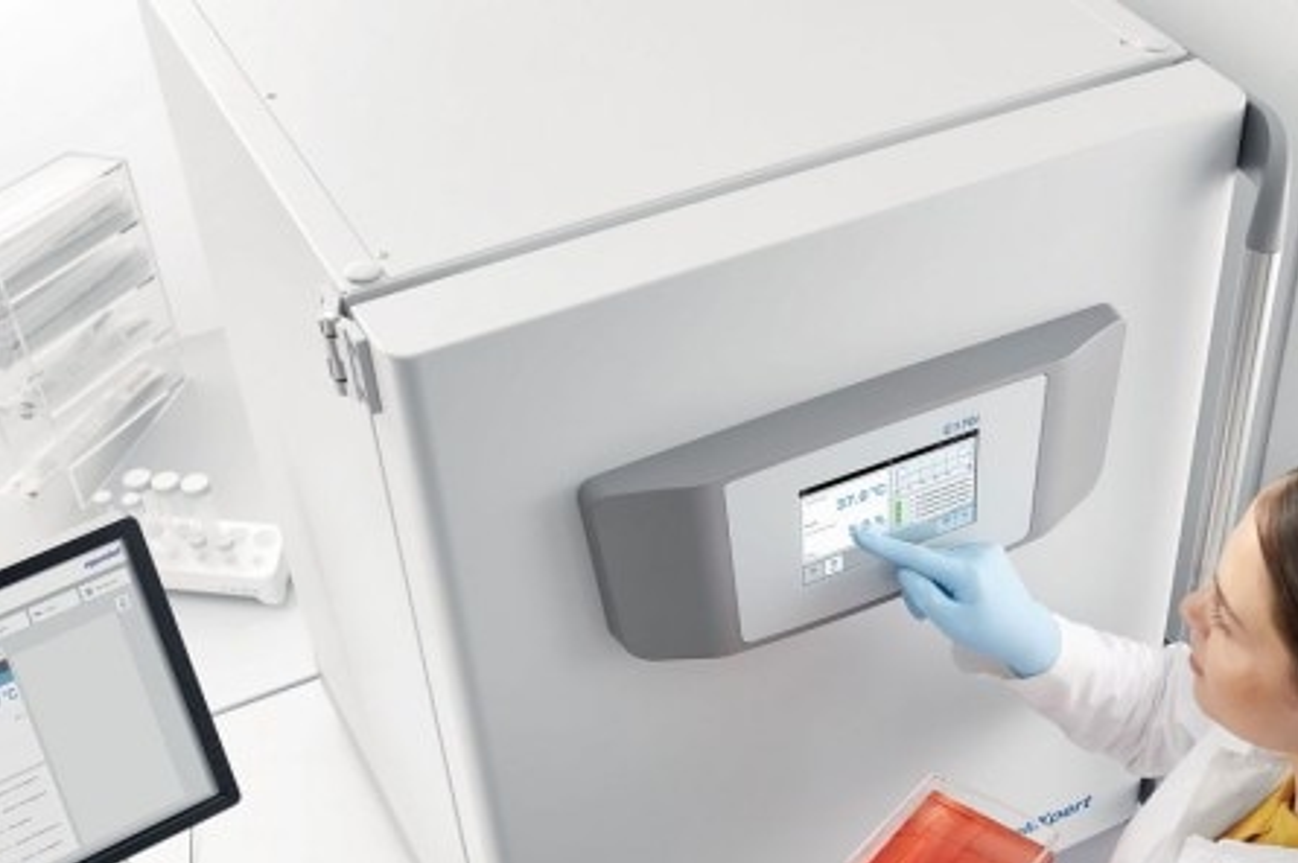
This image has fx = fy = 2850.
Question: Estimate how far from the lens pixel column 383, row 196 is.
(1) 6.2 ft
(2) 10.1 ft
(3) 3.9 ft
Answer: 1

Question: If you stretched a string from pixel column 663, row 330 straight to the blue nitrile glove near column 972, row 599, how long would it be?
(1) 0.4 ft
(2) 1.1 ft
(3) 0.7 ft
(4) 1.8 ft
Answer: 2

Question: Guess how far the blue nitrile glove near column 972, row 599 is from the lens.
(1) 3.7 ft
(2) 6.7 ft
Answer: 2

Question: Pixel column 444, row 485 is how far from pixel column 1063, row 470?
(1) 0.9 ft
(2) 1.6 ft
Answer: 2

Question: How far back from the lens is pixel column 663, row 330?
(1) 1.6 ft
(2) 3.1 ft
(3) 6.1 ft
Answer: 3

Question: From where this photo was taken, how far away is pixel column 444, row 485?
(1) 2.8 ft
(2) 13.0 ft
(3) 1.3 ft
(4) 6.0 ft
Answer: 4

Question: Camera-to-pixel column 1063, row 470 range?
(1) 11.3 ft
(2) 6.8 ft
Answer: 2

